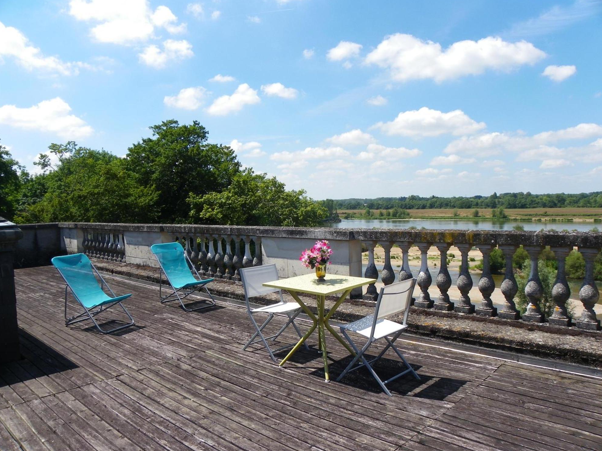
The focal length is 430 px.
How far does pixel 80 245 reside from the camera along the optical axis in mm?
10917

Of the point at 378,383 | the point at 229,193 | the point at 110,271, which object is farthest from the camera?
the point at 229,193

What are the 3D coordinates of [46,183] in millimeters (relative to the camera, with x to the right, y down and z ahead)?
(-23041, -3816, 39177)

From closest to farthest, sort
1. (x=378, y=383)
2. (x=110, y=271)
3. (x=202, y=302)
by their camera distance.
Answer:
(x=378, y=383) → (x=202, y=302) → (x=110, y=271)

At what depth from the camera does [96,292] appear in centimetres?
564

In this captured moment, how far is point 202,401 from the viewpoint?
125 inches

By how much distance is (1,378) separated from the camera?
371 centimetres

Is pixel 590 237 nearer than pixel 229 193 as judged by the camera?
Yes

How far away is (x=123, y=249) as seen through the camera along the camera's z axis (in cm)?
952

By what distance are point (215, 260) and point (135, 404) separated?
4.23 meters

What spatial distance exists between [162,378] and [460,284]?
10.1 feet

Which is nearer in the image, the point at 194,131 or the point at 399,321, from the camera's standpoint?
the point at 399,321

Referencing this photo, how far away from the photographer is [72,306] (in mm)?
6333

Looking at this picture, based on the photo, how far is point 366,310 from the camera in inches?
202

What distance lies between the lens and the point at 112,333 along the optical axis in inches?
197

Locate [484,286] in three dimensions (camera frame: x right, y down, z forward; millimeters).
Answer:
(1901, 632, 4478)

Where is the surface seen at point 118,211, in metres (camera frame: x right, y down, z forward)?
(-8.81, -0.66, 20.88)

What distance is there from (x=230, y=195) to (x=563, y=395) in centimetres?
2502

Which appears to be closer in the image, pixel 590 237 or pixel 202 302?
pixel 590 237

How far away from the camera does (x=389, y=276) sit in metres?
5.16

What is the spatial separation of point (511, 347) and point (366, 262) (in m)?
54.8

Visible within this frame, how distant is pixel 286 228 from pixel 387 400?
3385mm

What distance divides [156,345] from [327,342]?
1786 millimetres
